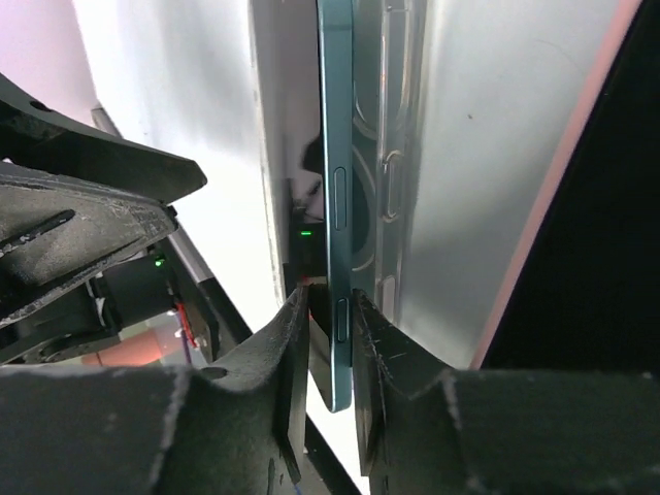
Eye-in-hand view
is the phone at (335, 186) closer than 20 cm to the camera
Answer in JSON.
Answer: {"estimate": true}
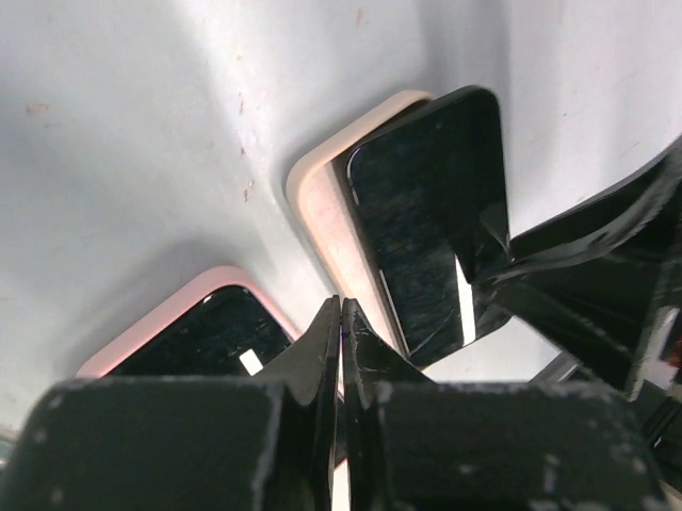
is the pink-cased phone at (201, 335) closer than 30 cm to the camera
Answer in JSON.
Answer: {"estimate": true}
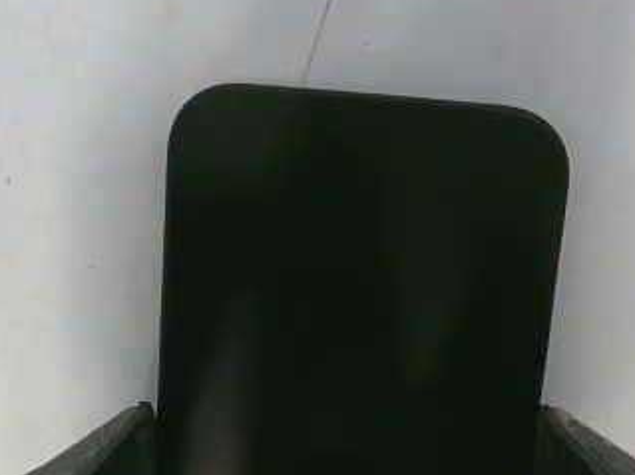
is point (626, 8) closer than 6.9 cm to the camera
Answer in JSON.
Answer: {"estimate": false}
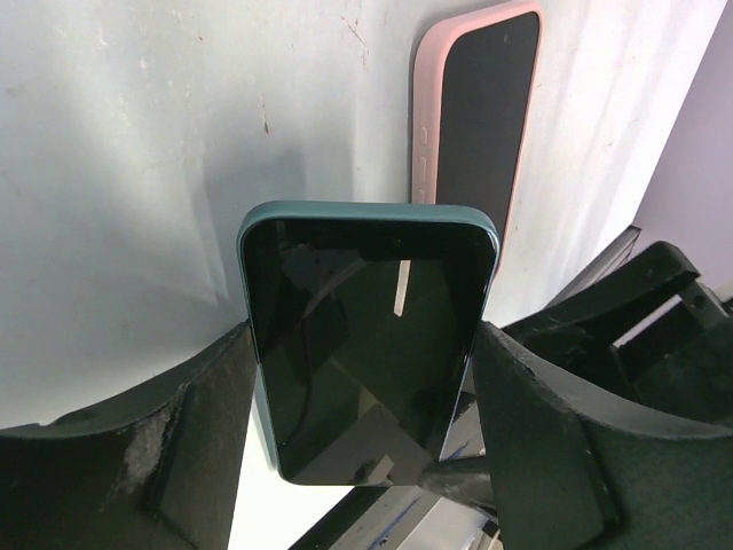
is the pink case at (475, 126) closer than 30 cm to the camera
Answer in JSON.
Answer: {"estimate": true}
